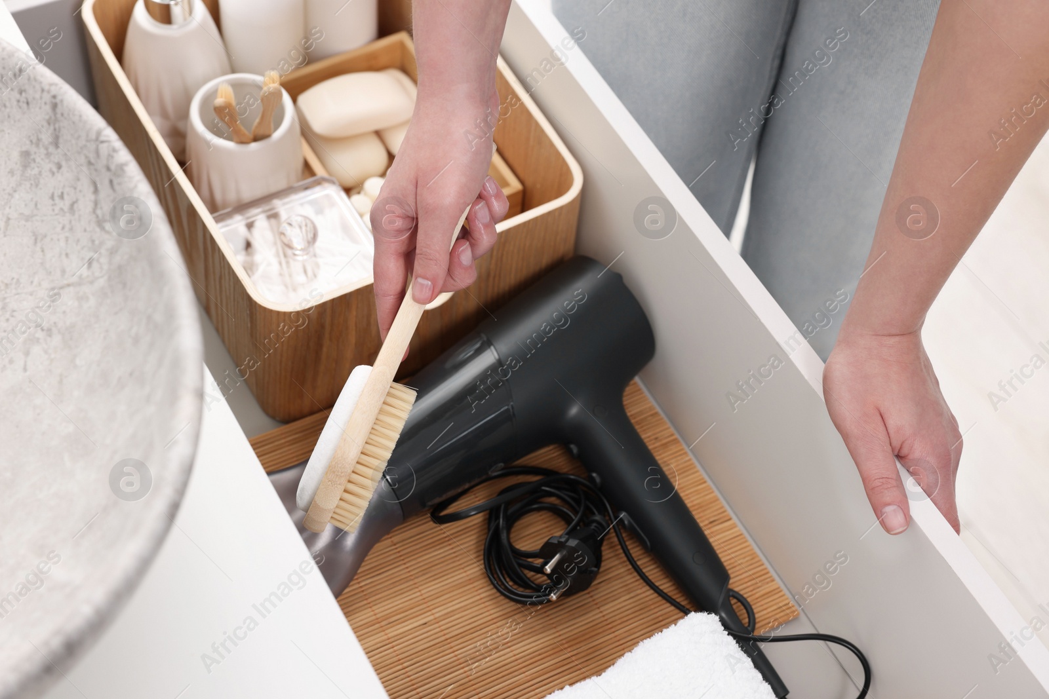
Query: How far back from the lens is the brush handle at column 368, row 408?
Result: That's 24.6 inches.
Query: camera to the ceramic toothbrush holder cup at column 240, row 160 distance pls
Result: Somewhere near 30.2 inches.
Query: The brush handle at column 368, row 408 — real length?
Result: I'd guess 6.7 inches.
